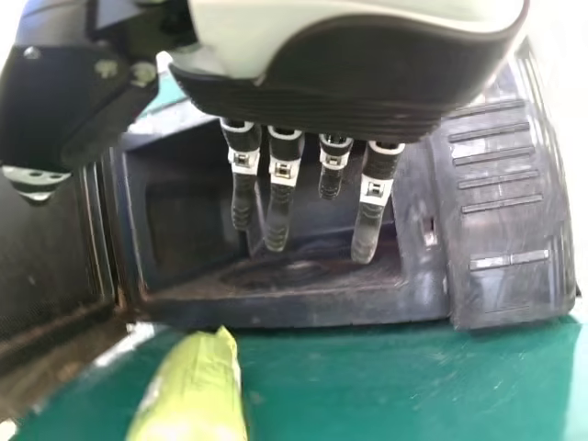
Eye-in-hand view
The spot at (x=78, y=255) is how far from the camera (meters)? Estimated at 0.29 meters.
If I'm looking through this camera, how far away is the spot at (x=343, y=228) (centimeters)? That's 59 centimeters.
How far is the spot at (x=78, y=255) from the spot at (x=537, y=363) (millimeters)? roughly 408 millimeters
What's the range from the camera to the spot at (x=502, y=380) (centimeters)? That's 17 centimeters.
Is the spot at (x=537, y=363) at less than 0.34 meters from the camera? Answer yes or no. Yes.
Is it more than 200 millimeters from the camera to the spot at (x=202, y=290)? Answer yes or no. Yes.
